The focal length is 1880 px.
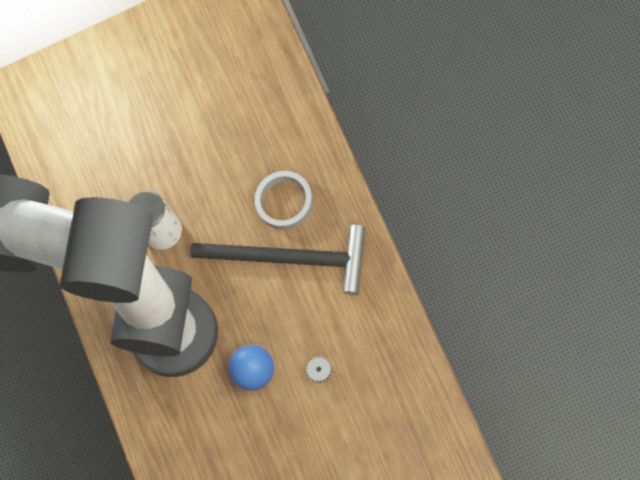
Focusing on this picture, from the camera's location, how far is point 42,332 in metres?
3.831

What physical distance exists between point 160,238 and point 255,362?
0.878 ft

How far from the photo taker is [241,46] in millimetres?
3173

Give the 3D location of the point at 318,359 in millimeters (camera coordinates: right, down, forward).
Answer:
(-2, 190, 2977)

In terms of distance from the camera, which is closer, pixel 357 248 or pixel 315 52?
pixel 357 248

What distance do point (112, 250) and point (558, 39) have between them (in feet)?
5.156

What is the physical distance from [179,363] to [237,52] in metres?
0.550

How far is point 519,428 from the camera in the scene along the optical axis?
361.2 cm

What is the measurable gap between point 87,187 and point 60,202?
0.052 m

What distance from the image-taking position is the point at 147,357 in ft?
9.860

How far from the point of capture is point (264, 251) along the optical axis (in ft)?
9.954

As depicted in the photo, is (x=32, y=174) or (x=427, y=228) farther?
(x=427, y=228)

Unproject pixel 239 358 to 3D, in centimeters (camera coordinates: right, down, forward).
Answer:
(-12.6, 18.6, 294.3)

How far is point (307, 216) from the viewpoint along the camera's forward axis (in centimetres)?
305.8

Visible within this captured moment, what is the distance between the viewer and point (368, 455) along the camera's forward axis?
2.936 metres

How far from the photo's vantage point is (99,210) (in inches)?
99.79

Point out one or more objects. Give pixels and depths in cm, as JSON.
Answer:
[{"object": "can", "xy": [162, 221], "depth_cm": 298.7}, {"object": "ball", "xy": [251, 367], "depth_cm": 293.4}]
